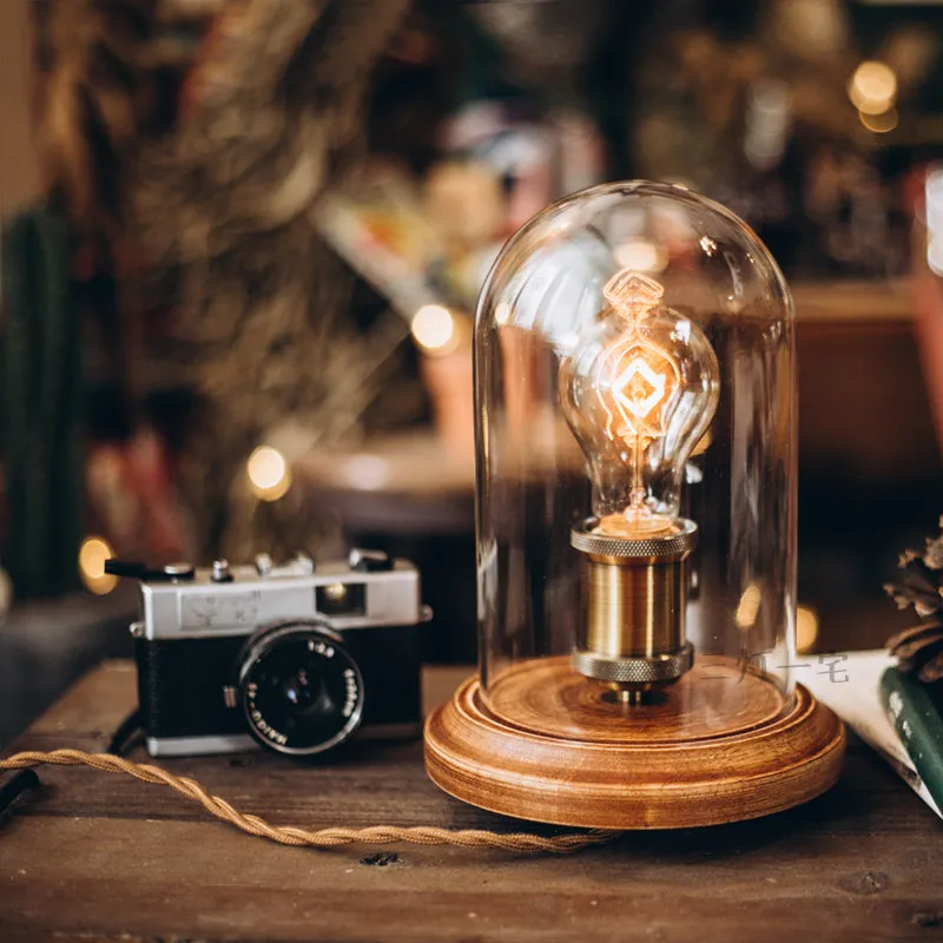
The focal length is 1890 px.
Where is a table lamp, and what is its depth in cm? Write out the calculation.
Pixel: (633, 526)
Endpoints: (633, 828), (638, 182)
Size in pixels = √((638 − 633)² + (828 − 182)²) = 646 px
Real size ≈ 26.1 cm
Depth = focal length × real size ÷ size in pixels = 1890 × 26.1 ÷ 646 = 76.4 cm
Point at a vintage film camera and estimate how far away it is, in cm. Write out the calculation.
Pixel: (278, 654)
Endpoints: (137, 661), (417, 645)
Size in pixels = √((417 − 137)² + (661 − 645)²) = 280 px
Real size ≈ 11.2 cm
Depth = focal length × real size ÷ size in pixels = 1890 × 11.2 ÷ 280 = 75.6 cm
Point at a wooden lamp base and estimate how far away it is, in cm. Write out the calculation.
Pixel: (631, 747)
Endpoints: (426, 747), (843, 751)
Size in pixels = √((843 − 426)² + (751 − 747)²) = 417 px
Real size ≈ 14.9 cm
Depth = focal length × real size ÷ size in pixels = 1890 × 14.9 ÷ 417 = 67.5 cm
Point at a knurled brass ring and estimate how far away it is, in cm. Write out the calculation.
Pixel: (635, 546)
Endpoints: (569, 542), (696, 543)
Size in pixels = √((696 − 569)² + (543 − 542)²) = 127 px
Real size ≈ 4.7 cm
Depth = focal length × real size ÷ size in pixels = 1890 × 4.7 ÷ 127 = 69.9 cm
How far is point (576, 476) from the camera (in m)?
0.794
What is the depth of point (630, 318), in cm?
74.2
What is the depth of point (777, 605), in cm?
78.7
